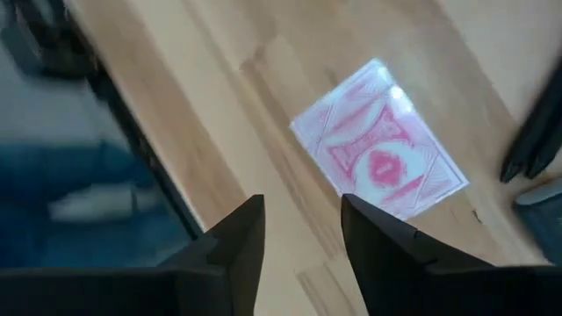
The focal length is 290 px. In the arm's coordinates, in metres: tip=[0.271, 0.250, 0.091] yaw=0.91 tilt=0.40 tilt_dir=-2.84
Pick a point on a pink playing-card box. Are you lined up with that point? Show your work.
Pink playing-card box: at (379, 140)
Going straight down, the gripper lands at: (336, 172)
Gap right in the picture: about 0.025 m
Gap up in the picture: about 0.022 m
Picture right, in the arm's axes = (cos(yaw), sin(yaw)) = (cos(0.91), sin(0.91)) = (0.614, 0.790)
Picture up, in the arm's axes = (-sin(yaw), cos(yaw)) = (-0.790, 0.614)
Move = gap right * picture right + gap up * picture up = 0.025 * (0.614, 0.790) + 0.022 * (-0.790, 0.614) = (-0.002, 0.033) m
Goal = tip + move = (0.271, 0.250) + (-0.002, 0.033) = (0.269, 0.283) m
Distance to move = sqrt((-0.002)^2 + 0.033^2) = 0.033 m
Lined up (within 0.02 m)? 0.033 >= 0.02, so no
